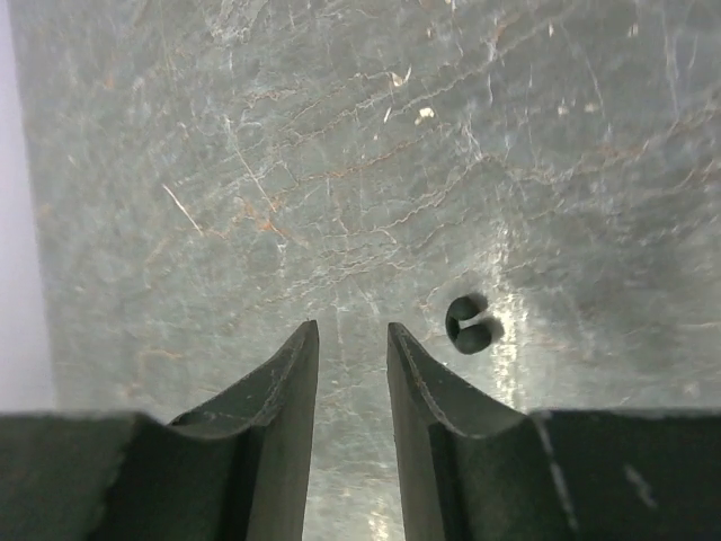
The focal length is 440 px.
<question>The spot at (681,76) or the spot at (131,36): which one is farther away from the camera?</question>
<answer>The spot at (131,36)</answer>
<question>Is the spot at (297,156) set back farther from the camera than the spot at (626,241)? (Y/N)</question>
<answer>Y</answer>
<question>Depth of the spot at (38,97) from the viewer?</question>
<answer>53.5 centimeters</answer>
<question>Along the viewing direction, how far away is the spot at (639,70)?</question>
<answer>16.3 centimeters</answer>
